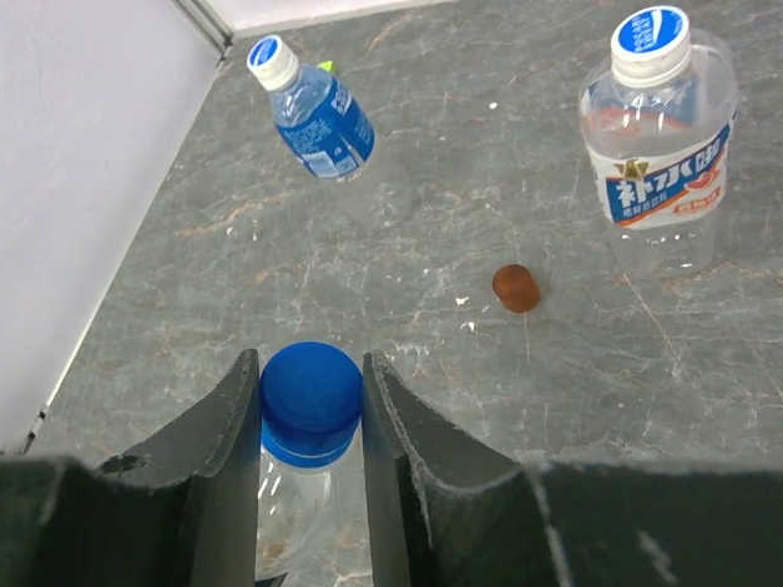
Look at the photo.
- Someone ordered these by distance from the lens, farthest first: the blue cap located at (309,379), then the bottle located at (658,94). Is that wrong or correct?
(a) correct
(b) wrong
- b
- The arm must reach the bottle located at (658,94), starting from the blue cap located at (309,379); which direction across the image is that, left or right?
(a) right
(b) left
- a
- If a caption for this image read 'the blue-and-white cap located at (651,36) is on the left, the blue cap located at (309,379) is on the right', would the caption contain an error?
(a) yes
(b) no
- a
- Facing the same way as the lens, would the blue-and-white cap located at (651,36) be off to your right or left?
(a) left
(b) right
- b
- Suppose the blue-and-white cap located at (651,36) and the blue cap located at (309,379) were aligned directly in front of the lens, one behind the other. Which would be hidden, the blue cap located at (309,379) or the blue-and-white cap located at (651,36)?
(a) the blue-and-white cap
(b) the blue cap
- a
